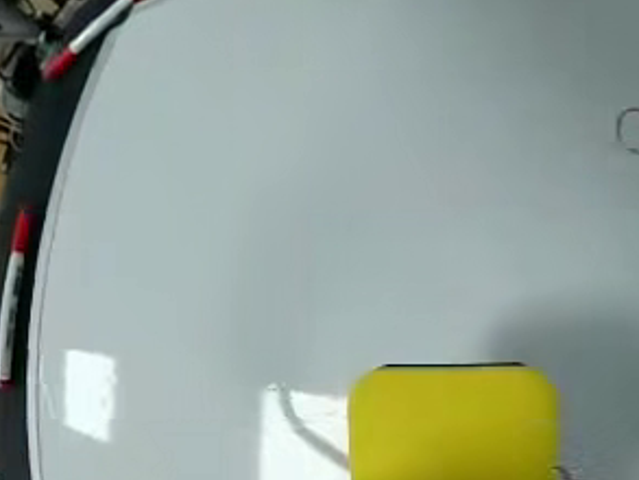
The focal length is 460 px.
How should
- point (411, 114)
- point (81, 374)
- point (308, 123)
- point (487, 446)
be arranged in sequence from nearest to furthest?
1. point (487, 446)
2. point (411, 114)
3. point (308, 123)
4. point (81, 374)

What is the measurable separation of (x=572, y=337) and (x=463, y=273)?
0.167 feet

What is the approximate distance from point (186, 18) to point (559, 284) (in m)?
0.308

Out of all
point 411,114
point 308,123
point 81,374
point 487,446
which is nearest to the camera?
point 487,446

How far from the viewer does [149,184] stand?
10.64 inches

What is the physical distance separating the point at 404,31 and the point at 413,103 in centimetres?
4.8

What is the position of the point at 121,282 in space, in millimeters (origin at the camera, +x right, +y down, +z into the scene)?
(-122, 20, 261)

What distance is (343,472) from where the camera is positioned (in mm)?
179

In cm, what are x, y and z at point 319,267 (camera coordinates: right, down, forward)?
(0.0, 1.2, 20.6)

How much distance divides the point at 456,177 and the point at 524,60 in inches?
2.77

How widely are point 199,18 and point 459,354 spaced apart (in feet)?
0.936

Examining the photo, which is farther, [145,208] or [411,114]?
[145,208]

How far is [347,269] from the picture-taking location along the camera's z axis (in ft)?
0.657

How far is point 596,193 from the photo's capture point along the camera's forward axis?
0.164 m

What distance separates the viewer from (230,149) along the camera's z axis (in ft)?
0.813

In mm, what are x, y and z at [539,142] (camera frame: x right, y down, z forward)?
(91, -45, 179)

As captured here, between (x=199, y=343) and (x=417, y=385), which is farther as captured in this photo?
(x=199, y=343)

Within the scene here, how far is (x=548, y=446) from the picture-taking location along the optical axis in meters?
0.077

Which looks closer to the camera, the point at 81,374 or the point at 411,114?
the point at 411,114

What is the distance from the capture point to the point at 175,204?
255 millimetres

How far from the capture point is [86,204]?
298 millimetres

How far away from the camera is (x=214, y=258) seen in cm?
23.3

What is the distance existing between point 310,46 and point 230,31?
71 mm
